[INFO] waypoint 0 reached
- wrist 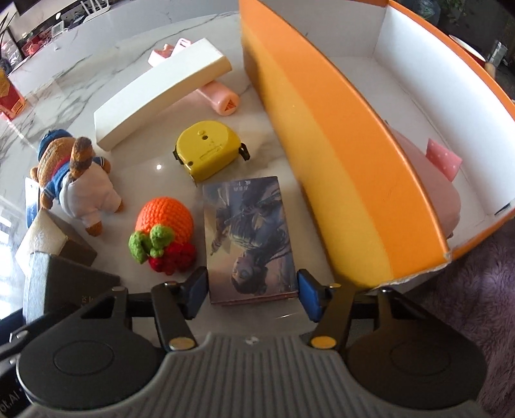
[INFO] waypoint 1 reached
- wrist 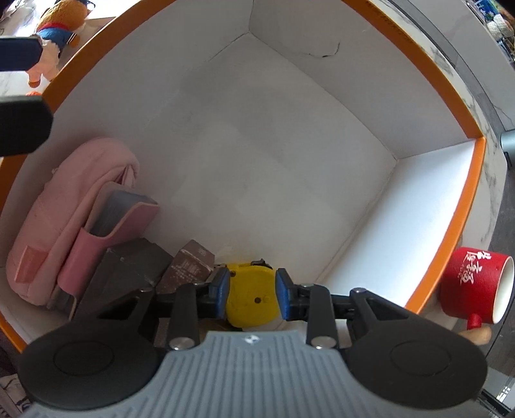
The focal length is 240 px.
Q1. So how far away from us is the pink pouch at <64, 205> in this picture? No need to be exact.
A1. approximately 102 mm

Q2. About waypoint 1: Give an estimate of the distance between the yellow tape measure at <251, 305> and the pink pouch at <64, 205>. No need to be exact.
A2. approximately 129 mm

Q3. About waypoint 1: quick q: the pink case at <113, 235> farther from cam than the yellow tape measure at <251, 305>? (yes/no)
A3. no

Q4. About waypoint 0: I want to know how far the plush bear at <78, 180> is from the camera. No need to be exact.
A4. approximately 142 mm

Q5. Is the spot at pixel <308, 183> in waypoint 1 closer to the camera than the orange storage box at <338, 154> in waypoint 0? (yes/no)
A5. no

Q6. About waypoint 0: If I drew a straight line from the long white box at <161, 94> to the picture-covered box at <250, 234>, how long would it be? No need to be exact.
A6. approximately 158 mm

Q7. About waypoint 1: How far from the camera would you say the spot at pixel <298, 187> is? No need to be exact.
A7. approximately 206 mm

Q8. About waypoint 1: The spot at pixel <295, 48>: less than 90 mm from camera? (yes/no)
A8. no

